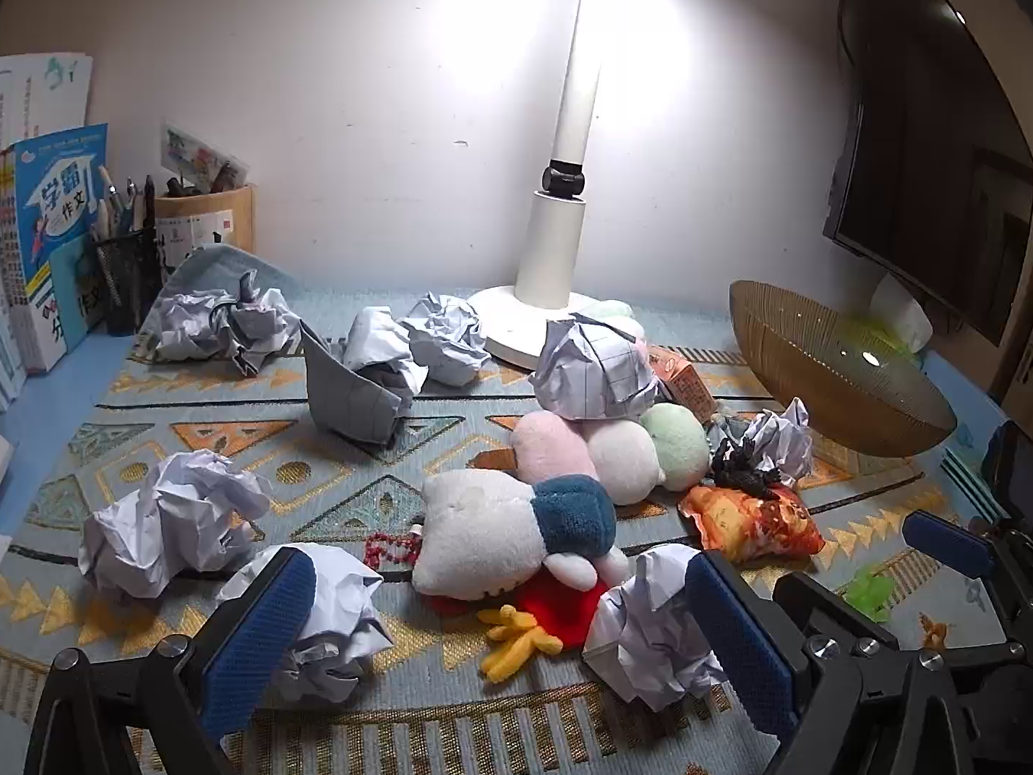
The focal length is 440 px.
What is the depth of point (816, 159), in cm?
38.9
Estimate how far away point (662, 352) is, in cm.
27.3
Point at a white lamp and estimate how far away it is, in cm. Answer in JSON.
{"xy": [560, 230], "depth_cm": 34.4}
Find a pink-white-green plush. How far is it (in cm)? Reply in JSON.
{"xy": [618, 447], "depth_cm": 21.5}
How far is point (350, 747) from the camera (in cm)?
11.1
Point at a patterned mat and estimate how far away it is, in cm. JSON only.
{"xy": [430, 737], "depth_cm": 11.9}
